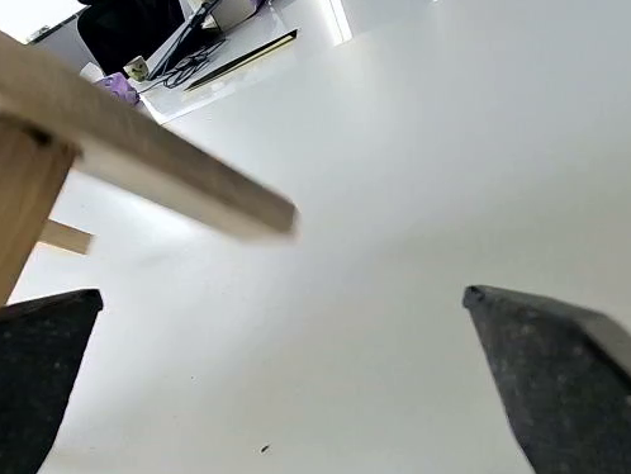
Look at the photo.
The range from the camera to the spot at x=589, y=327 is 0.06 m.
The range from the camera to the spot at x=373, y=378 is 0.15 m.
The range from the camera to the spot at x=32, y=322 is 0.07 m.
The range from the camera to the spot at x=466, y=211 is 0.20 m.
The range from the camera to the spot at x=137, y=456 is 0.17 m.
